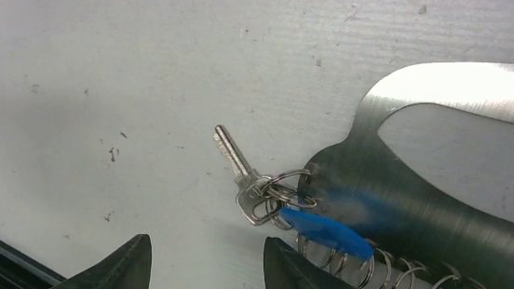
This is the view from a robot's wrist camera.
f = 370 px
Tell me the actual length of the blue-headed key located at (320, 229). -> About 4.0 cm.
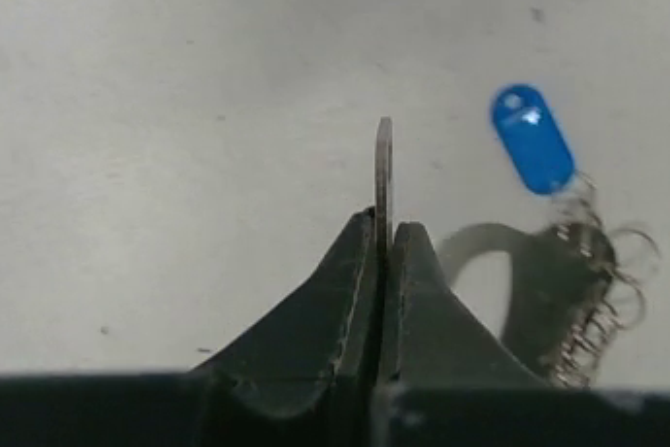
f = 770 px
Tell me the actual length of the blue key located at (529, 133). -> About 4.8 cm.
